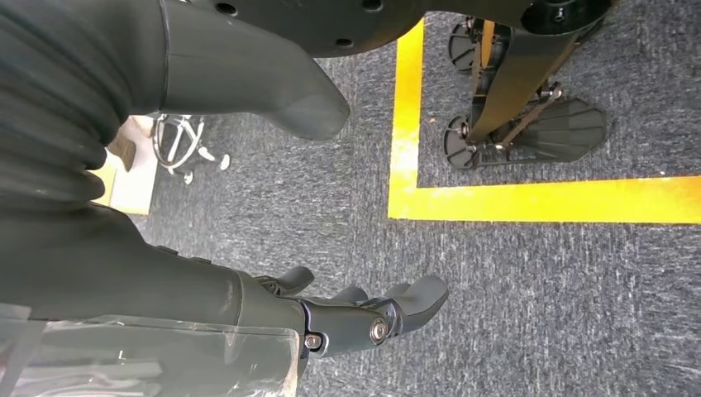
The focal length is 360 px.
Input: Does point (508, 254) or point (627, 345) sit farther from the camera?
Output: Point (508, 254)
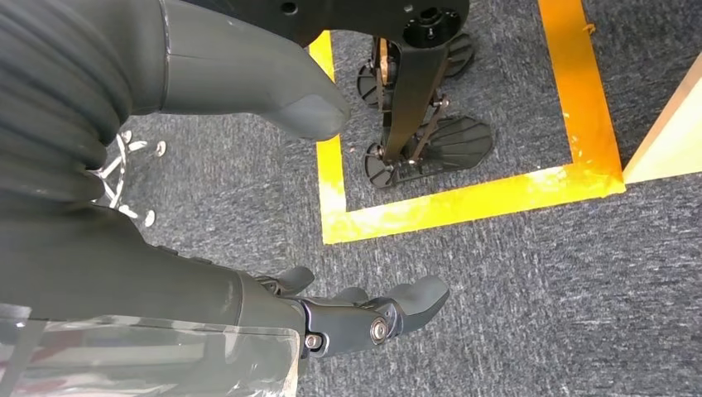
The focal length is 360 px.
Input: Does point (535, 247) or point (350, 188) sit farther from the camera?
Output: Point (350, 188)
